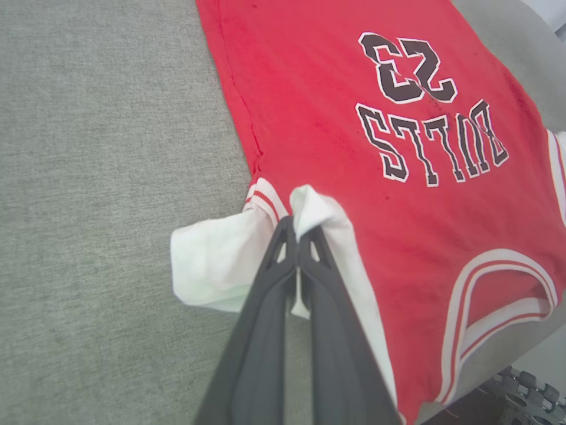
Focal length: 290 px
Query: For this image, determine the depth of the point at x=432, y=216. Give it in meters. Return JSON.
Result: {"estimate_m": 0.213}
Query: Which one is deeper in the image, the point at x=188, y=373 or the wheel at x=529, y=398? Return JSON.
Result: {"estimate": "wheel at x=529, y=398"}
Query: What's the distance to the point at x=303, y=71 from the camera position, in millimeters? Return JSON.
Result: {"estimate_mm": 225}
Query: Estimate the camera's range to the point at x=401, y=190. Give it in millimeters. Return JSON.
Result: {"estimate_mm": 212}
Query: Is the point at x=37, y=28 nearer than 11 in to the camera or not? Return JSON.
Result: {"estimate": true}
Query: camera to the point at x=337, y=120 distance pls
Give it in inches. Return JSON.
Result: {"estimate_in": 8.5}
